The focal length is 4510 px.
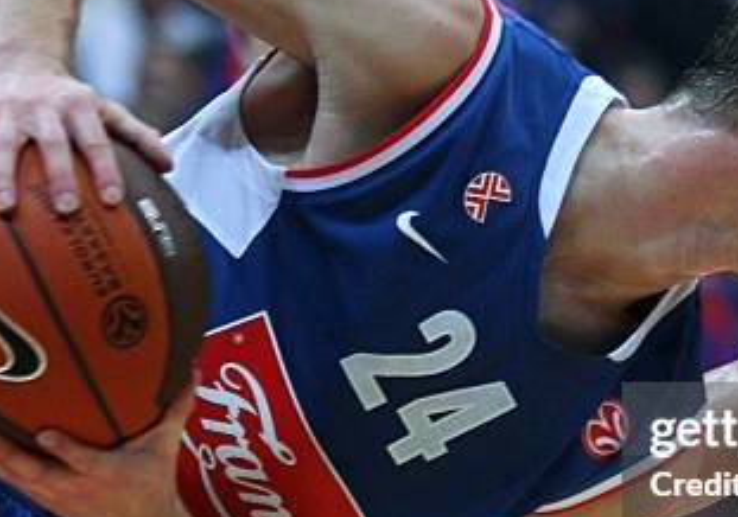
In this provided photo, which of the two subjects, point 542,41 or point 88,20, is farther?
point 88,20

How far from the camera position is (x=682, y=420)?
7.27 meters

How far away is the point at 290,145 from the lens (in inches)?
273

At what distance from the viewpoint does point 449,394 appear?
6.74m

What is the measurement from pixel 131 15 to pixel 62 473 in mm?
11856

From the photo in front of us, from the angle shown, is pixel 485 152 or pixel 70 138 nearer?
pixel 70 138

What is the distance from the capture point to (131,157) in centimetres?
571

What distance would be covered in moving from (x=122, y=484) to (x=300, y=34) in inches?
35.9

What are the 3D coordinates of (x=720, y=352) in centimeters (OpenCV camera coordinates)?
(143, 38, 1836)

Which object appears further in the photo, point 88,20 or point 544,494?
point 88,20

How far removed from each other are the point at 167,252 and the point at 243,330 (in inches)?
39.9

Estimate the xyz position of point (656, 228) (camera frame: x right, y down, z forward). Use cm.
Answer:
(43, -4, 677)

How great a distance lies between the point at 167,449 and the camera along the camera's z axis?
235 inches

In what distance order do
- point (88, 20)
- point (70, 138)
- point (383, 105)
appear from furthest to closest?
1. point (88, 20)
2. point (383, 105)
3. point (70, 138)

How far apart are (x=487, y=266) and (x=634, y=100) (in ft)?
43.0

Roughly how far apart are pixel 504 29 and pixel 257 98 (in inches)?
17.0

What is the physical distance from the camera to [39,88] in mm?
5604

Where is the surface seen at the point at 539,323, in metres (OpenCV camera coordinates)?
(0.26, 0.10, 6.80)

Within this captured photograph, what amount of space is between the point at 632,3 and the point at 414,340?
1486 centimetres

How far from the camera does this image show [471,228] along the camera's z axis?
6608mm

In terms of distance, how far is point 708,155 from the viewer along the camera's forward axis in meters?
6.74

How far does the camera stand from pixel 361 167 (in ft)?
21.4

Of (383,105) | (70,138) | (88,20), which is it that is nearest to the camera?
(70,138)
